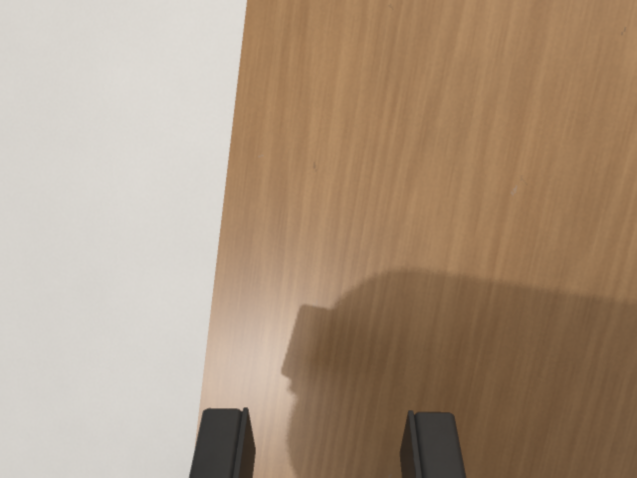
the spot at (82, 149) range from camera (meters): 0.14
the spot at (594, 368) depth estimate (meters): 0.12
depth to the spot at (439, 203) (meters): 0.12
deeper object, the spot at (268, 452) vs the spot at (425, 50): spot at (268, 452)
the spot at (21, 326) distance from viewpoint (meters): 0.16
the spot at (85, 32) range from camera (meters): 0.14
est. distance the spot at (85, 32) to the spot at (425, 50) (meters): 0.09
